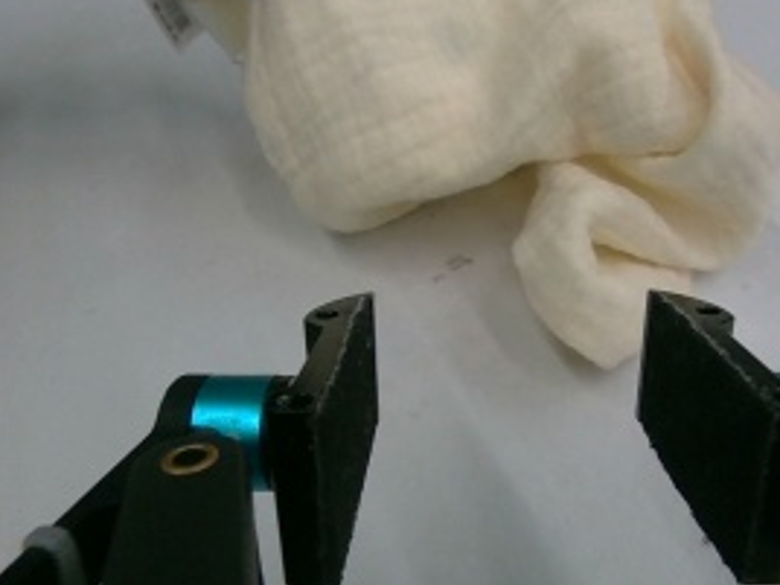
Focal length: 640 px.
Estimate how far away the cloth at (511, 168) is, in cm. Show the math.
Actual size ~ 15.3 cm
Edge pixels: (277, 168), (775, 168)
Apparent size = 775 - 277 = 498 px
Distance = focal length * actual size / apparent size = 640 * 15.3 / 498 = 19.7 cm
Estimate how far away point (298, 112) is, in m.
0.20
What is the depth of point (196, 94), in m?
0.31
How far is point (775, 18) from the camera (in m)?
0.30
